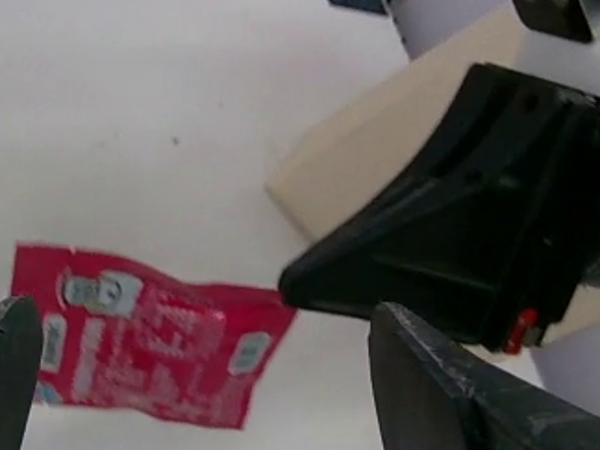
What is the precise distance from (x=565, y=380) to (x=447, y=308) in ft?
2.074

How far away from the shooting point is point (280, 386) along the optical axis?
1.889 feet

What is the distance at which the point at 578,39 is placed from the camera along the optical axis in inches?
11.00

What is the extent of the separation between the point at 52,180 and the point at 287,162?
223 millimetres

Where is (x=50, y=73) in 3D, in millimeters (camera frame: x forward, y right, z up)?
(550, -193, 118)

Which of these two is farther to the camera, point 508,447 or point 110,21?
point 110,21

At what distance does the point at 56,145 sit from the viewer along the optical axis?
0.528m

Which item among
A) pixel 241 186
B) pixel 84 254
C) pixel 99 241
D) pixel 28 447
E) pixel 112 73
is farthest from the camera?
pixel 241 186

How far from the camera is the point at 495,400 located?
0.305 feet

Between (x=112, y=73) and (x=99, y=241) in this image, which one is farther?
(x=112, y=73)

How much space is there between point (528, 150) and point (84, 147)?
1.218ft

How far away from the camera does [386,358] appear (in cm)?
13.7

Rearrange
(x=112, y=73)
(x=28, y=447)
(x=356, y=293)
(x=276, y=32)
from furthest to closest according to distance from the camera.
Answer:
1. (x=276, y=32)
2. (x=112, y=73)
3. (x=28, y=447)
4. (x=356, y=293)

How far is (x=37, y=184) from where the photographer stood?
0.504 m

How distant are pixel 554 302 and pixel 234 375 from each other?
0.126 metres

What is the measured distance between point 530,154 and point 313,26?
574 mm

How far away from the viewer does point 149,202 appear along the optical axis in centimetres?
56.3

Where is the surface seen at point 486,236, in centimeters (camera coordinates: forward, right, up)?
(27.6, 6.8, -0.4)

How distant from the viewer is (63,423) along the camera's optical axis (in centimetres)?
44.9

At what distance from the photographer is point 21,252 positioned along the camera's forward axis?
9.82 inches

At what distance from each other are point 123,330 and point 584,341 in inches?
26.96

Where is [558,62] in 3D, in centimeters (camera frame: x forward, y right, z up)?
(28.6, 9.7, 6.2)

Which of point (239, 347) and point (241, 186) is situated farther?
point (241, 186)
